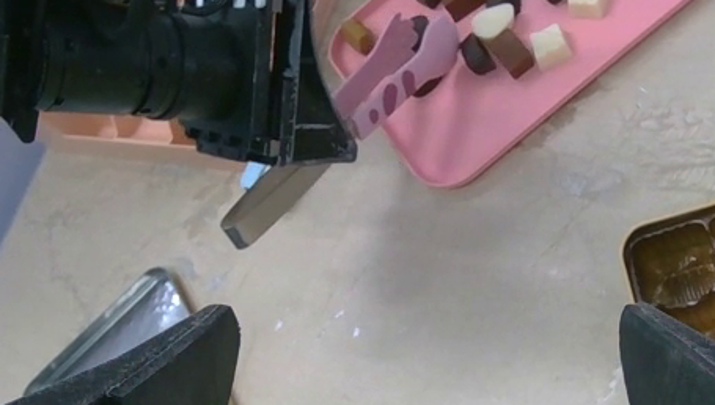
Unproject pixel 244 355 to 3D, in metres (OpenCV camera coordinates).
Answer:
(-0.086, 0.120, 0.535)

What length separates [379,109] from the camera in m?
0.490

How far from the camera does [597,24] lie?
49.2 centimetres

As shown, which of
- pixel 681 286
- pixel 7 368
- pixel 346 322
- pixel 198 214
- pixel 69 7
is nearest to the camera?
pixel 69 7

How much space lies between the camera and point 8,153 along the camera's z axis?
33.02 inches

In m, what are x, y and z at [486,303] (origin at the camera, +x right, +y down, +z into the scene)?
(0.086, 0.068, 0.445)

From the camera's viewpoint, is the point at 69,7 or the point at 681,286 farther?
the point at 681,286

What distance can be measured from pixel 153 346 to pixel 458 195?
391mm

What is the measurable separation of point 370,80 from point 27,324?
0.440 m

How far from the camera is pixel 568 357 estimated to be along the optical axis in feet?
1.315

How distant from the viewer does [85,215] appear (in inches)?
28.42

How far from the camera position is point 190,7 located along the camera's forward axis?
39.6 centimetres

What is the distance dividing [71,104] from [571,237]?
0.972 ft

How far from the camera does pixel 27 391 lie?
65.1 centimetres

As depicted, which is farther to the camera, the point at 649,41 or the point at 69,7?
the point at 649,41

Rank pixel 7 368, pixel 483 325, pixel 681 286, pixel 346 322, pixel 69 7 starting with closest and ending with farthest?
pixel 69 7 < pixel 681 286 < pixel 483 325 < pixel 346 322 < pixel 7 368

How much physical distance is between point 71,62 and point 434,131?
27.7 centimetres

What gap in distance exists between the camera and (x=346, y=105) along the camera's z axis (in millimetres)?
482

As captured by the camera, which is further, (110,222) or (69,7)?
(110,222)

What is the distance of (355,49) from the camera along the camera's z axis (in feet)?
2.009

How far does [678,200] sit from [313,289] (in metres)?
0.271

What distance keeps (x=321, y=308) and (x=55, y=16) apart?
27.6cm

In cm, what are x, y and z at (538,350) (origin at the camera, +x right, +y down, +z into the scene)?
(11.3, 9.3, 41.2)
